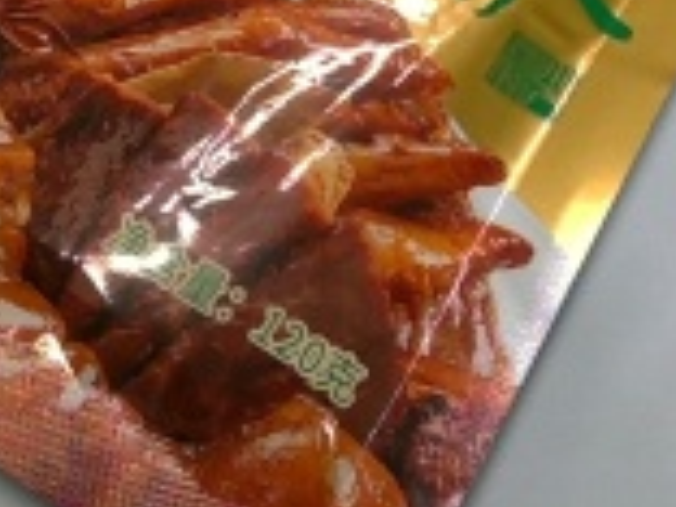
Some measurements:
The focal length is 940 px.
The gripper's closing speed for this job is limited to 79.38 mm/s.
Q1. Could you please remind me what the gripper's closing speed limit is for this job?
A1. The gripper's closing speed is limited to 79.38 mm/s.

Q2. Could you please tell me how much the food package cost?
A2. Sorry, the photo can't show its price.

Q3. How far is the food pouch at (188,114) from me, looking through this camera? In cm, please.
A3. 15.0 centimeters

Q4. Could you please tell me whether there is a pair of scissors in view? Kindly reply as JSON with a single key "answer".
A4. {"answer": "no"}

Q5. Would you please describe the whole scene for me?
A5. The photo is a close-up of a shiny, tilted food package printed with a picture of glossy reddish-brown food. Part of the package is gold with green markings, and there is pale Chinese lettering across the food picture. A plain grey area is visible to the right.

